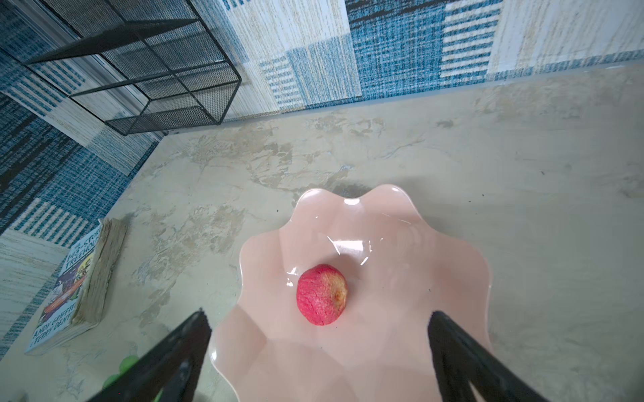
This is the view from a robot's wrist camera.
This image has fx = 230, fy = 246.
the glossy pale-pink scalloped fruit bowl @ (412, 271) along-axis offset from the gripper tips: 11.4 cm
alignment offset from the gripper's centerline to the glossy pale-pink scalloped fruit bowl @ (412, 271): 9.9 cm right and 8.1 cm down
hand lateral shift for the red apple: 0.7 cm right
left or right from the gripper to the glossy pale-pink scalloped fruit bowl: Right
